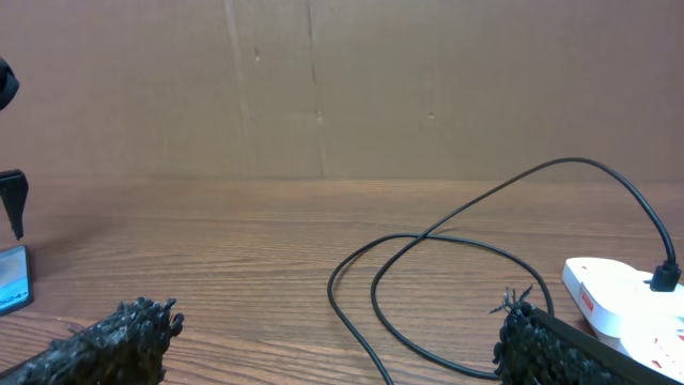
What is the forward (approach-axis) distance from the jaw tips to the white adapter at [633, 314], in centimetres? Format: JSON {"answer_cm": 12.6}
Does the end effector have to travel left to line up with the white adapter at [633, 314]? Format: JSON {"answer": false}
